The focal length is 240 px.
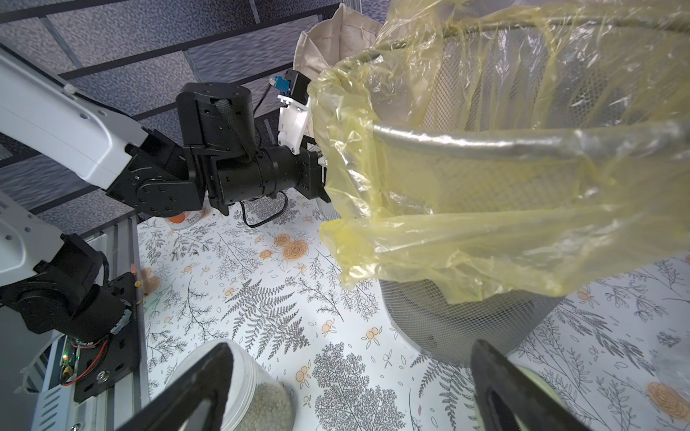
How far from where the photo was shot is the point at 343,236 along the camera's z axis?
0.445 feet

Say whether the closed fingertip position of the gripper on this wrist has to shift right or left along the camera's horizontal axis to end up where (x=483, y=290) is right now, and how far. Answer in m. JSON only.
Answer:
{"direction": "right", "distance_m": 0.068}

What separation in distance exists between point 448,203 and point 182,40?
25.69 inches

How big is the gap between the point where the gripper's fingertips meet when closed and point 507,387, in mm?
53

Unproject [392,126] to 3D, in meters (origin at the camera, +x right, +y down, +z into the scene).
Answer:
(0.020, -0.039, 0.110)

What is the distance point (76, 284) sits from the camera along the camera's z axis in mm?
305

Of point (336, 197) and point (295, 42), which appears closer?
point (336, 197)

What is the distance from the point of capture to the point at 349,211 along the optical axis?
13.9cm

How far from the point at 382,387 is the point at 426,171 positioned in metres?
0.26

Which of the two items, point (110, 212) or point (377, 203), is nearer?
point (377, 203)

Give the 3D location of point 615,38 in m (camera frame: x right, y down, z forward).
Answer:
(0.207, -0.130, 0.187)

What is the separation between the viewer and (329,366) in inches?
11.69

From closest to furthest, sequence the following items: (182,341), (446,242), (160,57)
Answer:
(446,242)
(182,341)
(160,57)

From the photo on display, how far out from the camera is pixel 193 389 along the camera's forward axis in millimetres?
75

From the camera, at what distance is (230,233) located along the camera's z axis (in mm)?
495

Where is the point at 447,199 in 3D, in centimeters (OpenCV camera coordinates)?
(4.7, -0.8, 11.4)

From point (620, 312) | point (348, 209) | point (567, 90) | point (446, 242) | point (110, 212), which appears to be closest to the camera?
point (446, 242)

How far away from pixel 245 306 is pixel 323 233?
288mm

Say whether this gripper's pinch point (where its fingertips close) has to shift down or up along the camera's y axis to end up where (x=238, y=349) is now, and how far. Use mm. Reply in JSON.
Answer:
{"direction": "down", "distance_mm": 52}

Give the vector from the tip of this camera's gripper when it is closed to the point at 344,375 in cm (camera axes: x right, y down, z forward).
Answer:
(-0.5, 12.6, 19.3)

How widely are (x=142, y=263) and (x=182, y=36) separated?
44.1 cm

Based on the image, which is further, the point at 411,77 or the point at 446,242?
the point at 411,77

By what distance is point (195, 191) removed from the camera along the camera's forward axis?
10.54 inches

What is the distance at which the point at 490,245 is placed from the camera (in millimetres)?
109

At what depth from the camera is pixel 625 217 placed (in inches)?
3.59

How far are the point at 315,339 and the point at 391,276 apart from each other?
246 millimetres

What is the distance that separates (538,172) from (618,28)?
20.4 cm
